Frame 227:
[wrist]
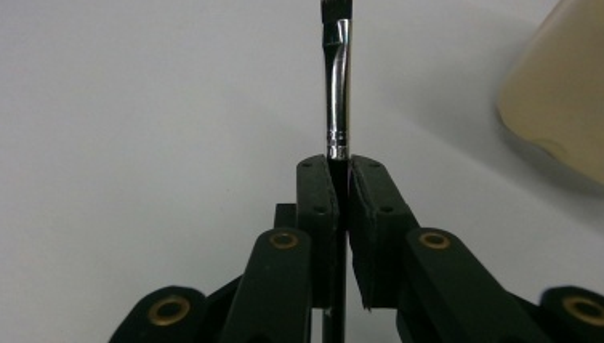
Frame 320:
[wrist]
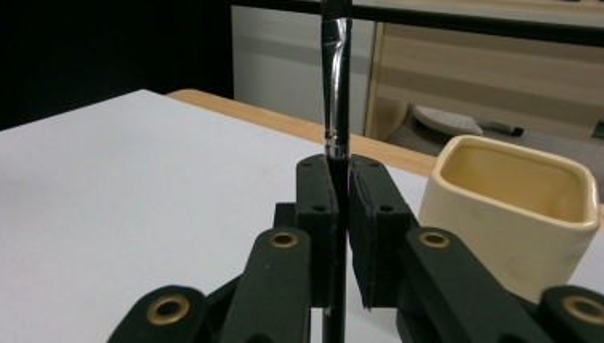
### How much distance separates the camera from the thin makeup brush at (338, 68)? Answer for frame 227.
approx. 9 cm

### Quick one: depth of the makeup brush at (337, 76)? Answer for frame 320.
approx. 10 cm

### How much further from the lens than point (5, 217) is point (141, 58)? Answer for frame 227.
approx. 3 cm

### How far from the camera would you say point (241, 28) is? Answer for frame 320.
approx. 172 cm

